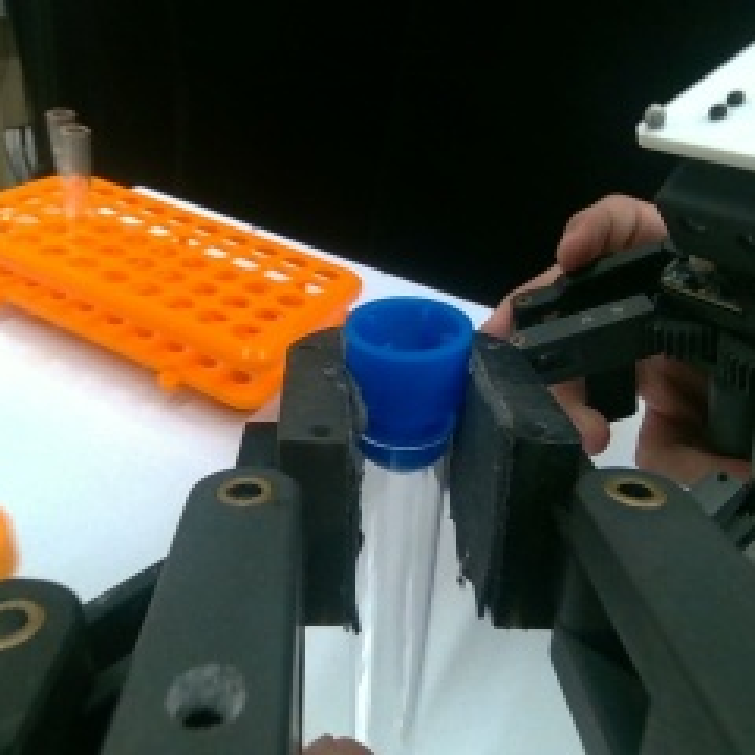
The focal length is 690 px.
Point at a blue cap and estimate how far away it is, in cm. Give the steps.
Location: (407, 331)
Edge pixels: (407, 297), (407, 467)
Size in the image = 467 - 297 = 170 px
True size ≈ 2.7 cm
Depth = focal length * true size / size in the image = 690 * 2.7 / 170 = 11.0 cm
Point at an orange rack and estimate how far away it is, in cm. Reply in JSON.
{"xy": [171, 287], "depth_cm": 38.1}
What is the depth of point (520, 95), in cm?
92.1
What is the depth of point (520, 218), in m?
0.990
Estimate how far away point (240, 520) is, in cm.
6.7
